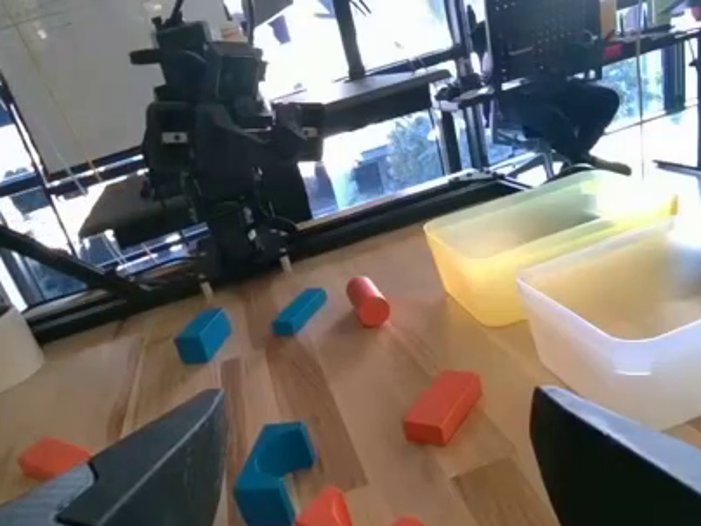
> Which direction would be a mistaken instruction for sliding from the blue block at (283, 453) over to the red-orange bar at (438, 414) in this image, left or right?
left
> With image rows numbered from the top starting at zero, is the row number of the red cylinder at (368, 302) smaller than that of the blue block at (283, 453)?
yes
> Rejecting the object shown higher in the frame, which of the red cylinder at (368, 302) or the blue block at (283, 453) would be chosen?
the blue block
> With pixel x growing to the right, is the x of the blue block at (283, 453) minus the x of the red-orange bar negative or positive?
negative
